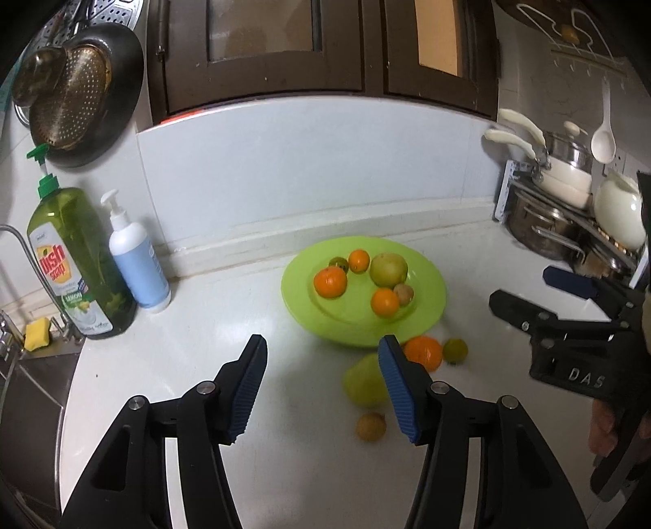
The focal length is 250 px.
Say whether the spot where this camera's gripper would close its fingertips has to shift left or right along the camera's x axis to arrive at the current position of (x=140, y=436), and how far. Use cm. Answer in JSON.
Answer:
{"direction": "left", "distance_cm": 5.4}

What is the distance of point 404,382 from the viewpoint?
0.267 ft

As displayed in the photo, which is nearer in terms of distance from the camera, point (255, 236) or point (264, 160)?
point (264, 160)

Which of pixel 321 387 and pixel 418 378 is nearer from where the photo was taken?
pixel 418 378

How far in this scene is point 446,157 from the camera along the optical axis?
1.344 feet

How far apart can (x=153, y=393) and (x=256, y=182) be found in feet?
1.050

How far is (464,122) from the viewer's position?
370mm

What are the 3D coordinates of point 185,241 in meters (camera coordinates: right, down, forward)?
(-0.225, -0.058, 0.363)

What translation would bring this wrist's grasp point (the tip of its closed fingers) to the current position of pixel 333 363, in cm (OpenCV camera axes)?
(1.1, 5.8, 12.4)

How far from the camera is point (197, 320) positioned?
0.306m

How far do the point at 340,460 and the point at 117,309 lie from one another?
1.123 ft

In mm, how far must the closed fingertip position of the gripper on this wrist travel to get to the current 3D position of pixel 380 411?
132

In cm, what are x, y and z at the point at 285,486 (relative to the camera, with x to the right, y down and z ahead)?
(-3.1, 17.4, 15.2)

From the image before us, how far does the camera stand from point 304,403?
0.715 ft

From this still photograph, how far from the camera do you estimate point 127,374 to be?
8.95 inches

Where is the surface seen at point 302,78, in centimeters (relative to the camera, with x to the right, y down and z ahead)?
(-3.4, -32.9, 32.0)

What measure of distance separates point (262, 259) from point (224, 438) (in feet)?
1.192

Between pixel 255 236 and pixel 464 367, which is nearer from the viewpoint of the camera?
pixel 464 367

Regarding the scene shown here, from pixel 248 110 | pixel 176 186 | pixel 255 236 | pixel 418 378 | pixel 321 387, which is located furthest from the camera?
pixel 255 236

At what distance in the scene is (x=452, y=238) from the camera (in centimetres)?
45.8

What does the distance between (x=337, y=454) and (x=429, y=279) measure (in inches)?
10.04

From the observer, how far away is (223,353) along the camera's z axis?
26.5cm

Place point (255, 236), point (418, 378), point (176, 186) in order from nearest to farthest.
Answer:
point (418, 378) → point (176, 186) → point (255, 236)

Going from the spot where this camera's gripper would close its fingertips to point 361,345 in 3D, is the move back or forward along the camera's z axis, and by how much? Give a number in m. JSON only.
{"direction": "forward", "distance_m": 0.118}

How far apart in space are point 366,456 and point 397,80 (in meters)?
0.566

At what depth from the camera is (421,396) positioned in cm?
7.3

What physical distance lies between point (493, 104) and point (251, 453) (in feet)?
2.694
